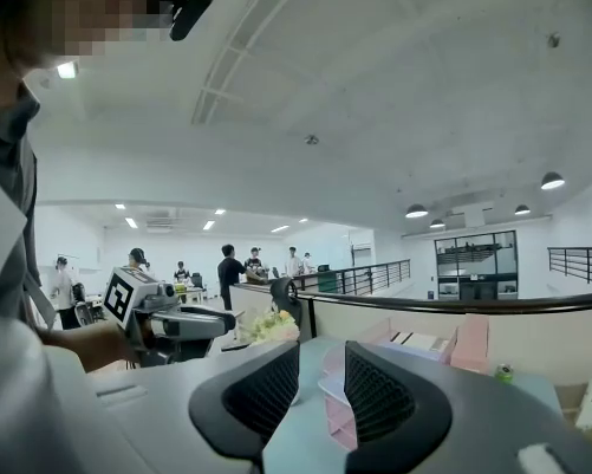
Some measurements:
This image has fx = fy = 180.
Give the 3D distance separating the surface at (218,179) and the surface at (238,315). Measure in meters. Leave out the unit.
1.949
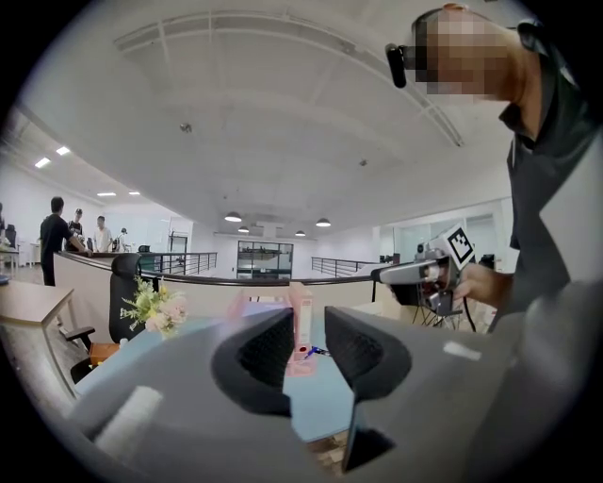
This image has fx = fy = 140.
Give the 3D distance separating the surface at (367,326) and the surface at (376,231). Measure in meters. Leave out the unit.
5.157
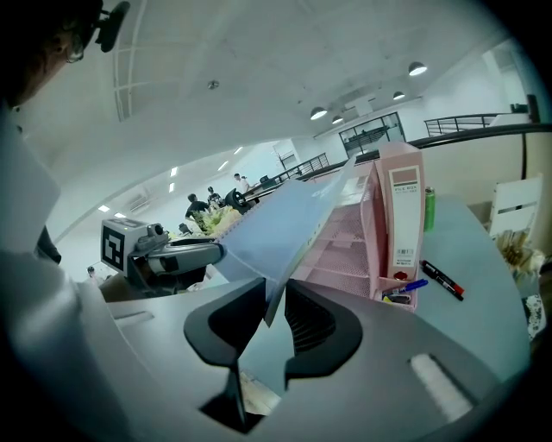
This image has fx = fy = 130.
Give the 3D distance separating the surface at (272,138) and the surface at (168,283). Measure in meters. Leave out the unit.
4.278
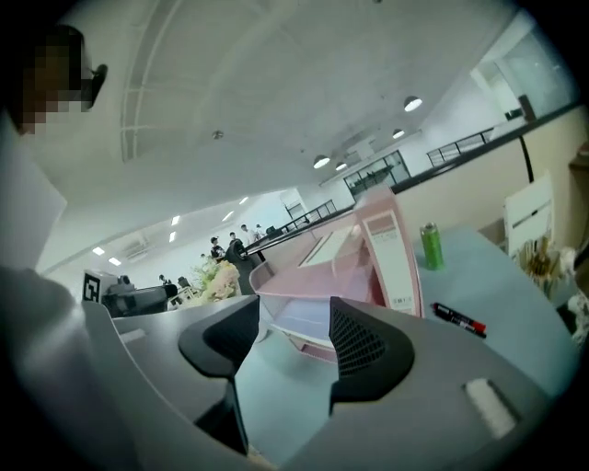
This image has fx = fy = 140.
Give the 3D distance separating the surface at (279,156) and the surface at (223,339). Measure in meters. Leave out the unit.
4.522
